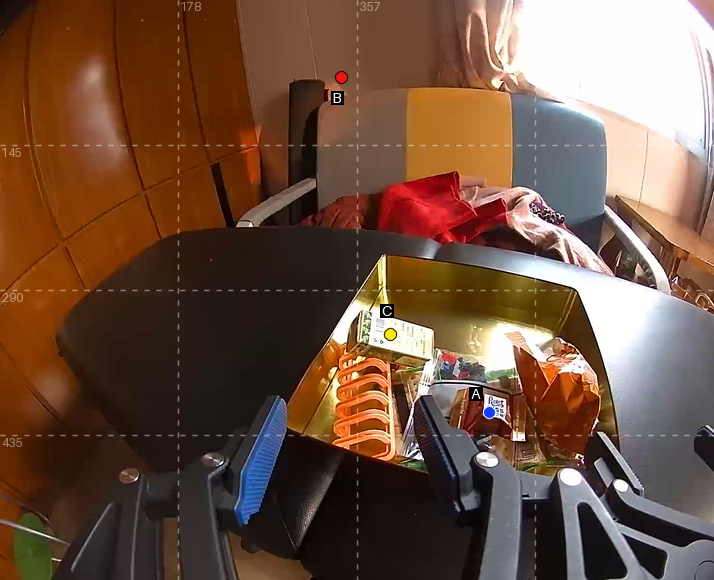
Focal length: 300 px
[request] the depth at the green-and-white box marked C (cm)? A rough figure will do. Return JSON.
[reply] {"value_cm": 25}
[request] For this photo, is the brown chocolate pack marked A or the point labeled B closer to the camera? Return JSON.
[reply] {"value": "brown chocolate pack marked A"}
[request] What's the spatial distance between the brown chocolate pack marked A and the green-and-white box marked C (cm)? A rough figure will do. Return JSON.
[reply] {"value_cm": 10}
